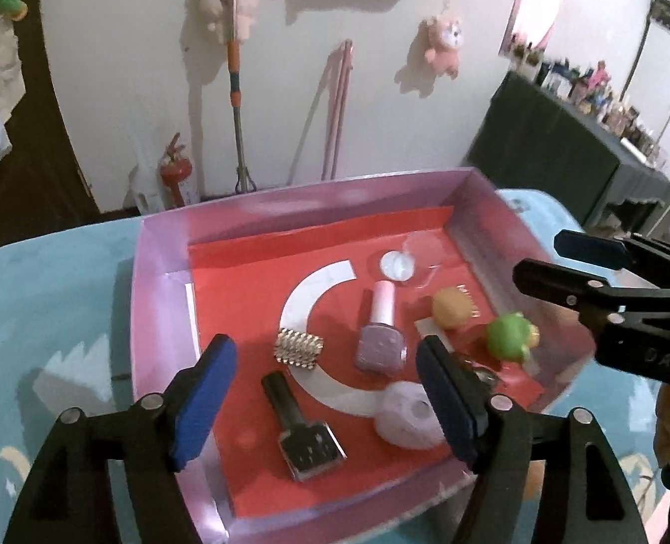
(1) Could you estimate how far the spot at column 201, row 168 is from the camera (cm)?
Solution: 109.9 cm
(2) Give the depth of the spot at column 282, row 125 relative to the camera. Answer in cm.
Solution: 105.2 cm
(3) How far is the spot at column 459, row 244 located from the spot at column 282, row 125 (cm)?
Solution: 96.7 cm
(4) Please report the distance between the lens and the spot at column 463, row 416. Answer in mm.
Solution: 72 mm
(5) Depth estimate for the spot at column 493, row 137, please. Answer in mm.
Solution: 1217 mm
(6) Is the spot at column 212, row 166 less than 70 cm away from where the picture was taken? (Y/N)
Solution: N
